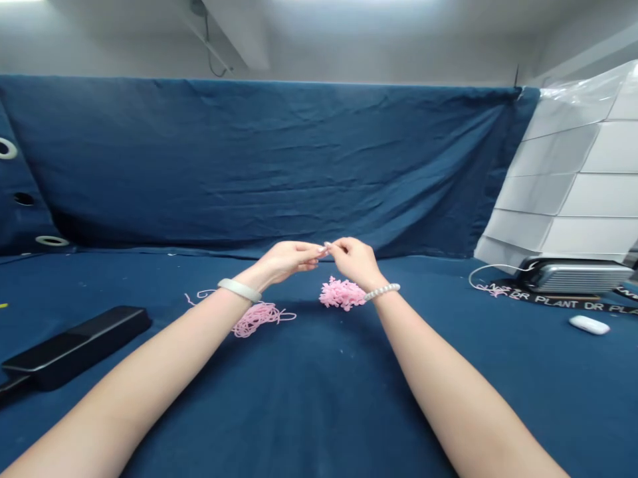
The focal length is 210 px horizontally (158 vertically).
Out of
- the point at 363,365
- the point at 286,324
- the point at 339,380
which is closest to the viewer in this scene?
the point at 339,380

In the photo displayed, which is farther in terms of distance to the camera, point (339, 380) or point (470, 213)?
point (470, 213)

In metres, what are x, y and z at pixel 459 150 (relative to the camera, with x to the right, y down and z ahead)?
(0.404, -0.337, 0.579)

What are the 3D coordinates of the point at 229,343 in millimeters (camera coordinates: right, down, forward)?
(-142, 221, 342)

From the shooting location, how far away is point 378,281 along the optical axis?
0.299 meters

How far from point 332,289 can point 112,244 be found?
31.02 inches

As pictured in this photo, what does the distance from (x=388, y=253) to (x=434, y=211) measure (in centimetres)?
24.9

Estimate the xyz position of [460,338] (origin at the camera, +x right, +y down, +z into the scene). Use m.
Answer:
(0.266, 0.250, 0.378)

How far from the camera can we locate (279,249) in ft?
1.113

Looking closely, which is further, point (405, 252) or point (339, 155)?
point (405, 252)

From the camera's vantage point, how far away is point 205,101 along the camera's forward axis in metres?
0.560

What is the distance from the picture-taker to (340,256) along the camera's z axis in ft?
1.062

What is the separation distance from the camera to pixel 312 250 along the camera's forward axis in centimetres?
34.7

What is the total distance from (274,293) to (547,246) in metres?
0.709

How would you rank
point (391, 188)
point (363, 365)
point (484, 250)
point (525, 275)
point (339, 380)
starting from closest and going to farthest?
point (339, 380)
point (363, 365)
point (525, 275)
point (391, 188)
point (484, 250)

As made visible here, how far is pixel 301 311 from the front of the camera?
42.9 centimetres

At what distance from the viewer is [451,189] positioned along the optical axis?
639mm

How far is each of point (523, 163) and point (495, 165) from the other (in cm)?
6.5

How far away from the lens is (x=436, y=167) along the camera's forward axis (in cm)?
60.1

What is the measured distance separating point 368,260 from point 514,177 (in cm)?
63.9

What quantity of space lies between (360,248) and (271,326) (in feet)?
0.830

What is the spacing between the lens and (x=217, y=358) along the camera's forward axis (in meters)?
0.315
